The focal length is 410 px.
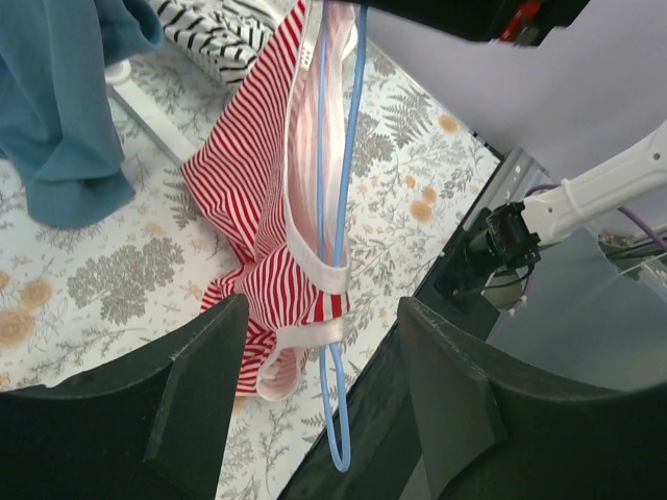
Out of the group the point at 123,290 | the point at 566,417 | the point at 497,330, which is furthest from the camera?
the point at 497,330

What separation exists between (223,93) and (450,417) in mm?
625

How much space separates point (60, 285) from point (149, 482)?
18.16 inches

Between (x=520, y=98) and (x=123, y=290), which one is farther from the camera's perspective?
(x=520, y=98)

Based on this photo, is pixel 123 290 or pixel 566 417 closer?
pixel 566 417

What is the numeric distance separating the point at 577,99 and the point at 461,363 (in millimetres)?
775

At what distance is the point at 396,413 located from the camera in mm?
529

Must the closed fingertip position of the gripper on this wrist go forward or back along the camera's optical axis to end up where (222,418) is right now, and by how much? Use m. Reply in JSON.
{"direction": "back", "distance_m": 0.033}

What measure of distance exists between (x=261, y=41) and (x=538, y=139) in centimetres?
53.9

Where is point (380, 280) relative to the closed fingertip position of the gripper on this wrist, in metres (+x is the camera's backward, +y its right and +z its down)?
(-0.444, 0.082, 0.021)

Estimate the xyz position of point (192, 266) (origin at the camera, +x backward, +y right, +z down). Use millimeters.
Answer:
(-508, -166, 15)

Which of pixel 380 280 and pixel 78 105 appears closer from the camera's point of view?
pixel 78 105

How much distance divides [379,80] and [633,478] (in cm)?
78.4

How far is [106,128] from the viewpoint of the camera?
41.5 centimetres

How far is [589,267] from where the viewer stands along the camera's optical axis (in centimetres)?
75.9

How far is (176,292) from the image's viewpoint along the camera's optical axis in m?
0.491

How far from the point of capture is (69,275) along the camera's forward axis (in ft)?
1.501

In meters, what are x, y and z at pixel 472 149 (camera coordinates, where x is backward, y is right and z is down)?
(-0.763, 0.276, -0.196)

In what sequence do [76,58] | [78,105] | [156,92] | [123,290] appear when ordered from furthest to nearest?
[156,92] > [123,290] > [78,105] > [76,58]

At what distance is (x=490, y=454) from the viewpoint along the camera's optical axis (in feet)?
0.222

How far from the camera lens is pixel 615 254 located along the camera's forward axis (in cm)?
79.3

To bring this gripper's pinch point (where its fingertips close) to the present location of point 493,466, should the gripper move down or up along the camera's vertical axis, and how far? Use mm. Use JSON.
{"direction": "down", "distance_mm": 18}

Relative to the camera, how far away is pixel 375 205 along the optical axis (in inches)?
25.13

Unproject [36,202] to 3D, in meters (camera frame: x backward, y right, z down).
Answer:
(-0.450, -0.321, -0.057)

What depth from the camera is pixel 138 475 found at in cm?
6.8

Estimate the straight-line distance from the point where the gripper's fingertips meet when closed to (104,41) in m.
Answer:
0.350

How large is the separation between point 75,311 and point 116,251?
8.1 centimetres
